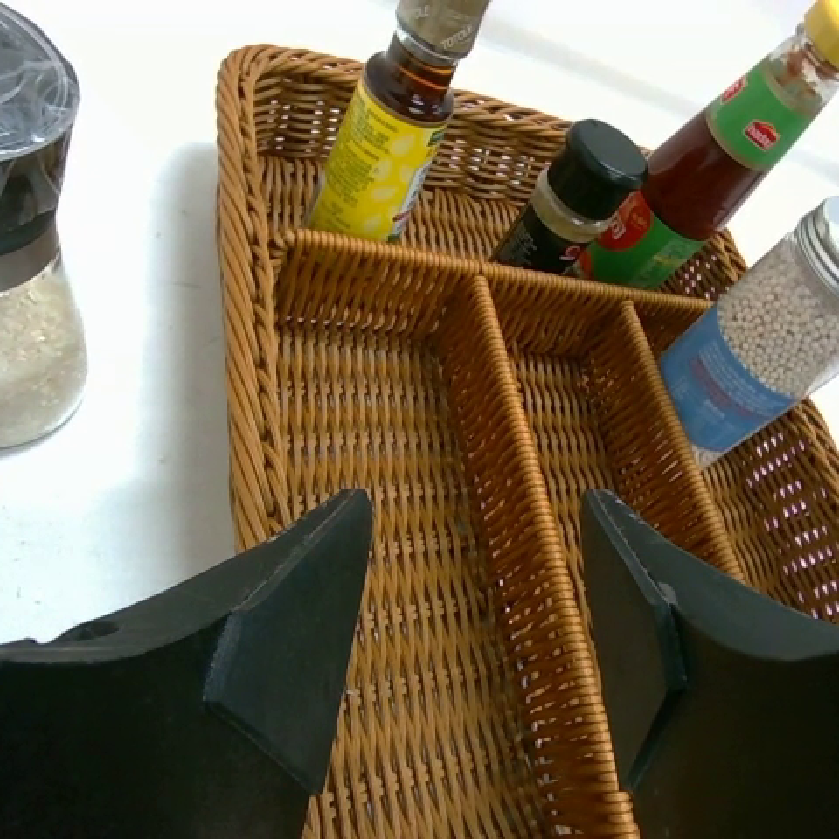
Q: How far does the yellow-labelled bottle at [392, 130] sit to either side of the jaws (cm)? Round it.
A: 3cm left
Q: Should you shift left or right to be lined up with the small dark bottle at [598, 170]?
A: right
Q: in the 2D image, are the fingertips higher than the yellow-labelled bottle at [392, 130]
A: nope
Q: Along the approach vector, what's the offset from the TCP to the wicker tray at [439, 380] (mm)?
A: 144mm
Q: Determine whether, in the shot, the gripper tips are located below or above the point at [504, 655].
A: above
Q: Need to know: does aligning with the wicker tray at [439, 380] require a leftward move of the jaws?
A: yep
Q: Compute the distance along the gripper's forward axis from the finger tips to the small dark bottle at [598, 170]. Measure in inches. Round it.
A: 7in
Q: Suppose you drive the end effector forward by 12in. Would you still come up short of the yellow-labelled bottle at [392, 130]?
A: nope
